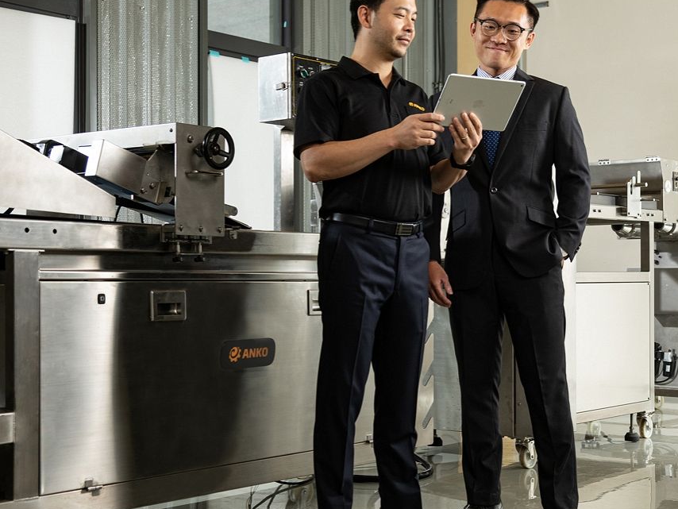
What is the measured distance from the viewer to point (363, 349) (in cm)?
233

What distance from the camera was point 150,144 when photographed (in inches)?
96.4

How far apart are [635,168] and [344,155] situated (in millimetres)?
2536

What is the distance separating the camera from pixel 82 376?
227cm

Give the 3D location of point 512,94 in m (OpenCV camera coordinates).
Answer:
(0.42, -0.38, 2.26)

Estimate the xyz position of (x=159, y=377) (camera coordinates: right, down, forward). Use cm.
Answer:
(-47, 32, 242)

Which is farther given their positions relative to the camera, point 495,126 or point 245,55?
point 245,55

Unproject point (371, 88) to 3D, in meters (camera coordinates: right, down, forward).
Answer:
(0.09, -0.43, 2.43)

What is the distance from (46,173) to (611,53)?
530cm

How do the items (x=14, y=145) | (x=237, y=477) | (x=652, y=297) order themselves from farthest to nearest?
(x=652, y=297)
(x=237, y=477)
(x=14, y=145)

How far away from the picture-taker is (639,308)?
13.7 feet

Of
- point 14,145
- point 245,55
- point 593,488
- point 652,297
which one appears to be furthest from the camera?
point 245,55

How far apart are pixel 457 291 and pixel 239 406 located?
69cm

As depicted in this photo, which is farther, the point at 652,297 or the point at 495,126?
the point at 652,297

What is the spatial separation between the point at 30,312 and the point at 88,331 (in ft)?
0.55

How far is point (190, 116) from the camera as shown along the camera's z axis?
547 centimetres

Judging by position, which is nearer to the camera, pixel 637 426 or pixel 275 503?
pixel 275 503

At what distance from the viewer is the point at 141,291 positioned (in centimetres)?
239

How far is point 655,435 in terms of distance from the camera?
174 inches

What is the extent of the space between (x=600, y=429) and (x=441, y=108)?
2722 mm

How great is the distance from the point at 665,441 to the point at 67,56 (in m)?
3.59

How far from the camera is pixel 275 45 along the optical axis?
20.2 ft

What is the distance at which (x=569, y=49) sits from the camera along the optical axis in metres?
6.84
